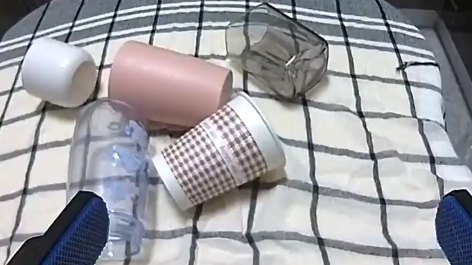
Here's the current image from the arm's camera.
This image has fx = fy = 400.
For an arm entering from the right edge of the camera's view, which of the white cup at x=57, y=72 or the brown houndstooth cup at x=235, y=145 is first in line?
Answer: The brown houndstooth cup
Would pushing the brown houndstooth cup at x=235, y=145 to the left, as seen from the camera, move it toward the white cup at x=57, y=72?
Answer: Yes
